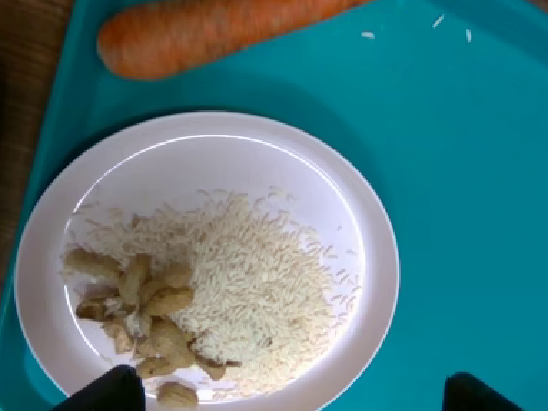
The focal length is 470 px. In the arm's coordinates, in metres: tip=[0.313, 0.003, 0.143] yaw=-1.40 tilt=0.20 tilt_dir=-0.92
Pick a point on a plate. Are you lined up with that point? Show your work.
Plate: pixel (186, 159)
Where the gripper would land: (241, 193)
Gap right in the picture ~ -0.024 m
Gap up in the picture ~ 0.017 m
Picture right, in the arm's axes = (cos(yaw), sin(yaw)) = (cos(-1.40), sin(-1.40)) = (0.170, -0.985)
Picture up, in the arm's axes = (-sin(yaw), cos(yaw)) = (0.985, 0.170)
Move = gap right * picture right + gap up * picture up = -0.024 * (0.170, -0.985) + 0.017 * (0.985, 0.170) = (0.013, 0.027) m
Goal = tip + move = (0.313, 0.003) + (0.013, 0.027) = (0.326, 0.030) m
Length of the move = sqrt(0.013**2 + 0.027**2) = 0.030 m
Lined up (within 0.02 m)? 0.030 >= 0.02, so no
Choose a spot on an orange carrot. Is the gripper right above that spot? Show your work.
Orange carrot: pixel (168, 36)
Where the gripper would land: (241, 193)
Gap right in the picture ~ -0.028 m
Gap up in the picture ~ 0.070 m
Picture right, in the arm's axes = (cos(yaw), sin(yaw)) = (cos(-1.40), sin(-1.40)) = (0.170, -0.985)
Picture up, in the arm's axes = (-sin(yaw), cos(yaw)) = (0.985, 0.170)
Move = gap right * picture right + gap up * picture up = -0.028 * (0.170, -0.985) + 0.070 * (0.985, 0.170) = (0.064, 0.039) m
Goal = tip + move = (0.313, 0.003) + (0.064, 0.039) = (0.377, 0.042) m
Length of the move = sqrt(0.064**2 + 0.039**2) = 0.075 m
Lined up (within 0.02 m)? 0.075 >= 0.02, so no
